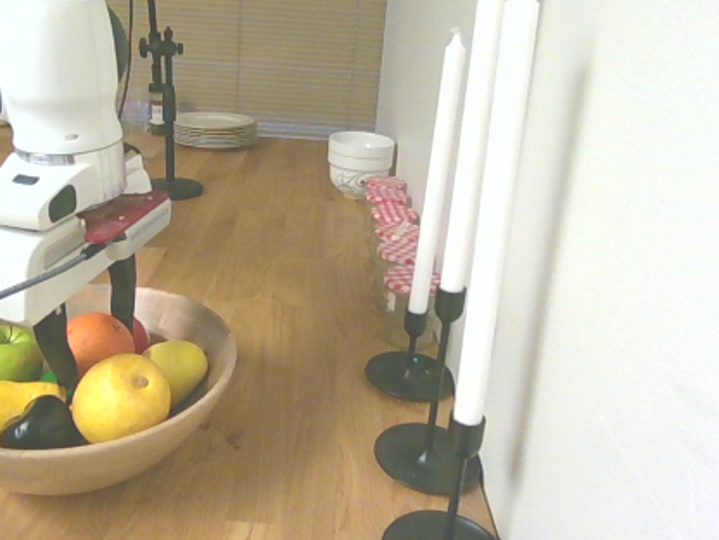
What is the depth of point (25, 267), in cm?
50.0
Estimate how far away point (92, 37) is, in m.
0.500
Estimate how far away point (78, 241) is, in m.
0.566
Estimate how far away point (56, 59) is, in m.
0.490
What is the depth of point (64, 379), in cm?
60.0
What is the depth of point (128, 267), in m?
0.653
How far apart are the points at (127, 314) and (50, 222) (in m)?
0.184
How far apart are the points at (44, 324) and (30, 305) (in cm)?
5.2
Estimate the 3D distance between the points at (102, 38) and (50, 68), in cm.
4.6
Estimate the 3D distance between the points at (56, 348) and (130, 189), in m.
0.154
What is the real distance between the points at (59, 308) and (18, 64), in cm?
20.0
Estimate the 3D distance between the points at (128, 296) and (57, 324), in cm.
10.4
